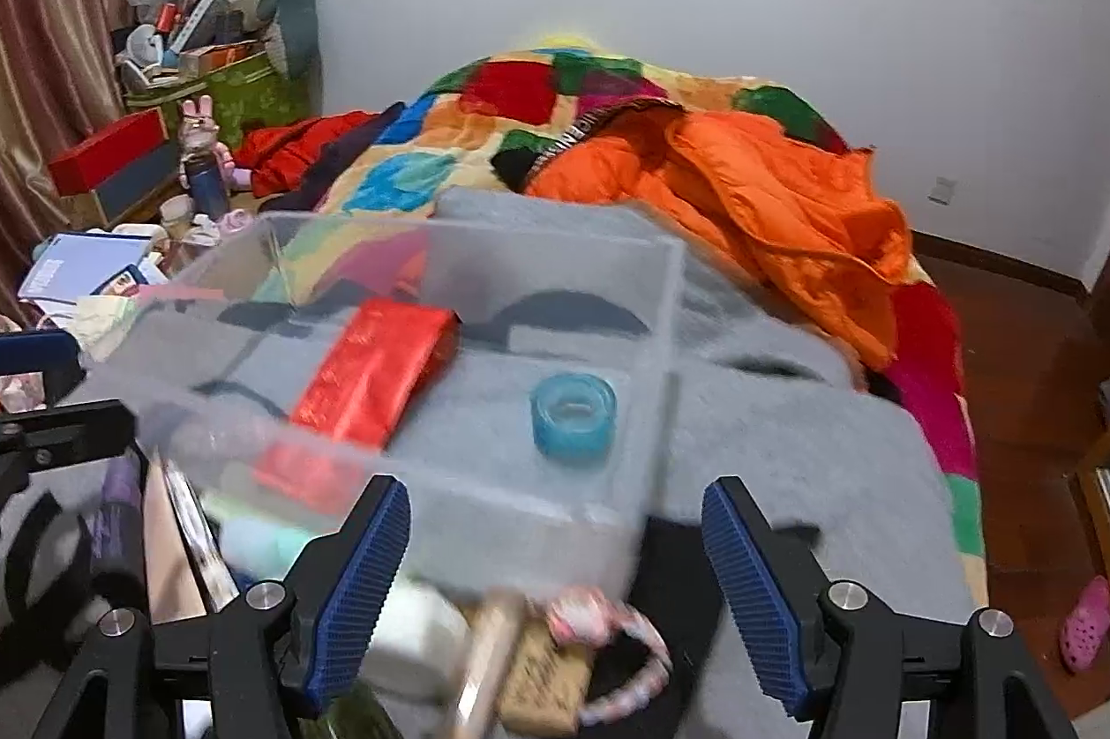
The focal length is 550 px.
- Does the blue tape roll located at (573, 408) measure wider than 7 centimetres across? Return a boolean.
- False
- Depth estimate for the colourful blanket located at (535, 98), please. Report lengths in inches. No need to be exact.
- About 30 inches.
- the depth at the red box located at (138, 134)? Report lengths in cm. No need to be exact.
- About 92 centimetres.
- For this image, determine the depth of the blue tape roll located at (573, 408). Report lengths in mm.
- About 252 millimetres.
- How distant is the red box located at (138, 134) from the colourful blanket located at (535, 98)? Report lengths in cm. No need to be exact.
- About 95 centimetres.
